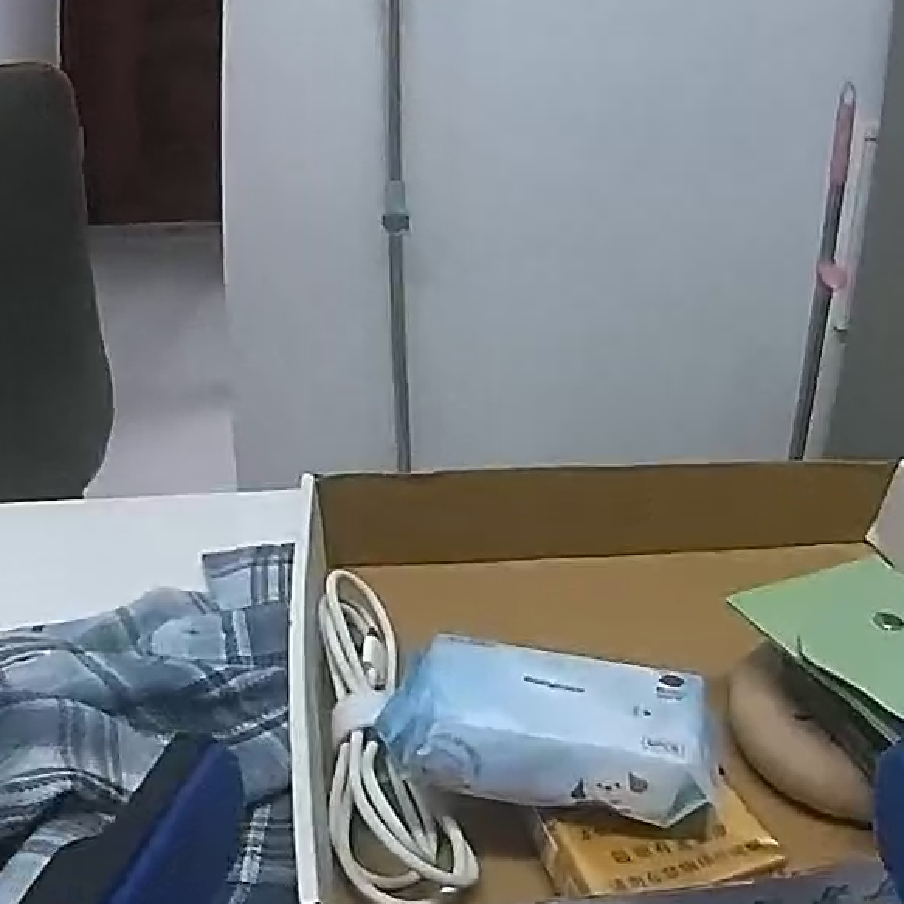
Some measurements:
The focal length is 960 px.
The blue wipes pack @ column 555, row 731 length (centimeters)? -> ~8.1 centimeters.
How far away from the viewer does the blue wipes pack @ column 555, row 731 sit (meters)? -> ~0.222 meters.
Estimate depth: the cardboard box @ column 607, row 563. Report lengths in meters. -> ~0.367 meters.
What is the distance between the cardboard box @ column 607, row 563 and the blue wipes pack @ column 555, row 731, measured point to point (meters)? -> ~0.149 meters.
